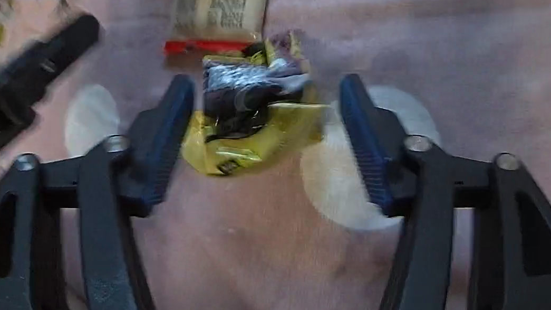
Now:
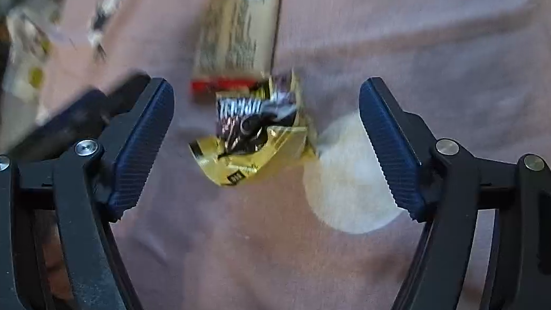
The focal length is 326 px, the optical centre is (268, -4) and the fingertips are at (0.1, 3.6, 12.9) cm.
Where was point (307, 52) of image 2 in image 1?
[308, 11]
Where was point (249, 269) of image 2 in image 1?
[236, 267]
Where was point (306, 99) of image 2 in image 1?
[312, 69]
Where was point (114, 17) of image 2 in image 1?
out of view
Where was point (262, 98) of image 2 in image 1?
[261, 66]
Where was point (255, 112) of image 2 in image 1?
[255, 84]
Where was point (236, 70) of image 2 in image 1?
[221, 28]
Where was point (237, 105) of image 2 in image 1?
[231, 75]
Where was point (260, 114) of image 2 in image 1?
[260, 87]
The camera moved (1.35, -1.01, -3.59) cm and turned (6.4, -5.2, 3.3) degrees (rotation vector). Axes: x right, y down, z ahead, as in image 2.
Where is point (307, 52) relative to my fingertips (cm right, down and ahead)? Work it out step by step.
Same point in image 1: (308, 11)
Lens distortion: small
Corrected for the turn = (308, 11) rotated by (-6.4, 5.2, -3.3) degrees = (341, 45)
Shift in x = 341 - 307 = 34 px
Pixels from centre = 341 - 268 = 73 px
Depth = (focal length · move right - pixels from centre · move ahead) / shift = (326 · 1.35 - 73 · (-3.59)) / 34 = (440.1 - (-262.07)) / 34 = 702.17 / 34 = 20.7 cm
Right of the camera = (x - centre x) · depth / focal length = (307 - 268) · 20.7 / 326 = 2.5 cm
Down from the camera = (y - centre y) · depth / focal length = (52 - (-4)) · 20.7 / 326 = 3.6 cm
Offset = (right, down, depth) - fingertips = (2.5, 3.6, 20.7) - (0.1, 3.6, 12.9) = (2.4, 0.0, 7.8) cm
Is that point where the fingertips would close? no
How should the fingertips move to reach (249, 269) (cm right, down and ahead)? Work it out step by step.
Same point in image 1: (236, 267)
Lens distortion: too large to triangulate
Depth by eye ≈ 15.0 cm
Right of the camera ≈ -1.2 cm
Down from the camera ≈ 17.0 cm
Offset = (right, down, depth) - fingertips = (-1.2, 17.0, 15.0) - (0.1, 3.6, 12.9) = (-1.3, 13.4, 2.1) cm
Is that point where the fingertips would close? no
